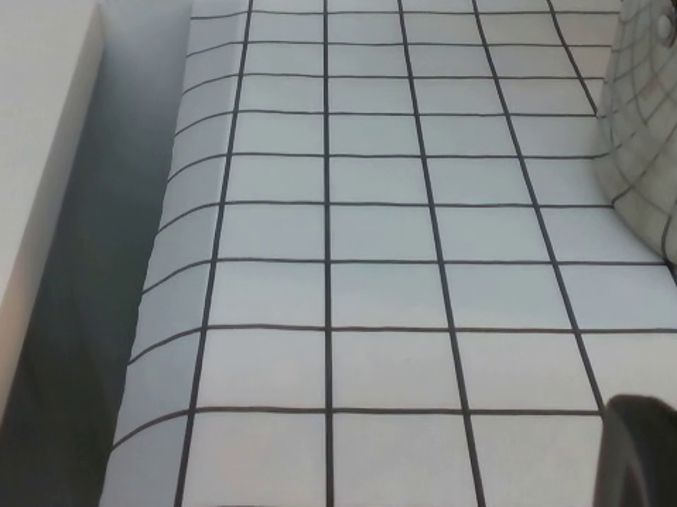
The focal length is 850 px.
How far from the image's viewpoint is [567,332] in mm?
341

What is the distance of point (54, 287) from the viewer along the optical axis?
692 mm

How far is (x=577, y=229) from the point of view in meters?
0.390

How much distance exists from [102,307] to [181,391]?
48.9 cm

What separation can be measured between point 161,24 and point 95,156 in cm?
12.9

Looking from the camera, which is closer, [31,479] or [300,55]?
[300,55]

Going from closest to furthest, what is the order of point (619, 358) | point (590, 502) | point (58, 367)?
point (590, 502)
point (619, 358)
point (58, 367)

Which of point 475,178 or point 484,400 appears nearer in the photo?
point 484,400

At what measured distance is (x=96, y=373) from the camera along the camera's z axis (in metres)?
0.764

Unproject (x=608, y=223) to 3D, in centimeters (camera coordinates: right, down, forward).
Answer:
(12.4, -1.4, 39.3)

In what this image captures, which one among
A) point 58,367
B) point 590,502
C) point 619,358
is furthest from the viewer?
point 58,367

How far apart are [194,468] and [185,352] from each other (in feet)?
0.180

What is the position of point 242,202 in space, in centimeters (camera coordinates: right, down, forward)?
(-4.6, -2.4, 40.3)

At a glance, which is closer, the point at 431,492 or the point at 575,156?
the point at 431,492

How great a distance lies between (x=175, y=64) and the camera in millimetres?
613

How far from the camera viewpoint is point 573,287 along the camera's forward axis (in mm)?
361

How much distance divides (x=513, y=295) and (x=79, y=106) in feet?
0.950

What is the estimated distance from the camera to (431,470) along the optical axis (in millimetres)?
293

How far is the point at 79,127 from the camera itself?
1.641ft

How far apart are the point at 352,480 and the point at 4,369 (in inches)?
6.16

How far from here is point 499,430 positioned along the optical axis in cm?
30.6

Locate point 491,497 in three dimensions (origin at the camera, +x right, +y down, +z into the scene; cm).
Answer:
(5.1, 8.1, 28.5)

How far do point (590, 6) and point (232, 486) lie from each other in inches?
16.47
